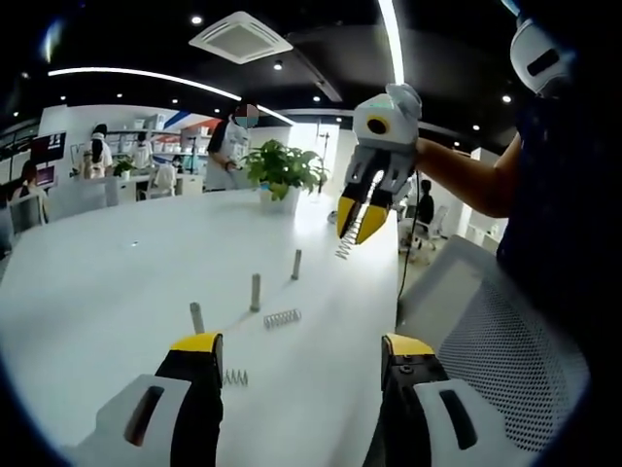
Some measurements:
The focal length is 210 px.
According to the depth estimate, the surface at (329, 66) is 267.4cm from the camera.
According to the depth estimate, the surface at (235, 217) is 74.8cm from the camera.
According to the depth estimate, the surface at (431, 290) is 29.5cm from the camera.
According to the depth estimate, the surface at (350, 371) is 19.7cm from the camera.
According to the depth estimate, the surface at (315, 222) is 85.1cm from the camera.
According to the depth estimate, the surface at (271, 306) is 29.5cm from the camera.
